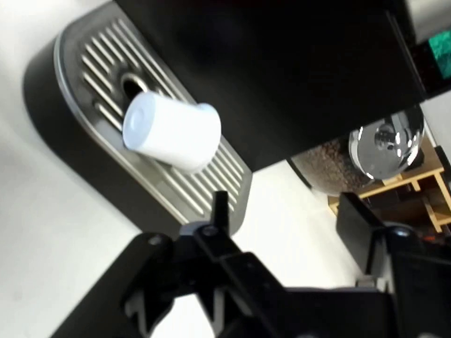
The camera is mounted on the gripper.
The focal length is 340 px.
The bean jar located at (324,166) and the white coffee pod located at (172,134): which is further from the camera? The bean jar
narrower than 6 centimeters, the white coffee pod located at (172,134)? Yes
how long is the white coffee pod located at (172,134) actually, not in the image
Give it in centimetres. 6.4 centimeters
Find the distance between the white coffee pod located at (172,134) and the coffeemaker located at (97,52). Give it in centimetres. 7.6 centimeters
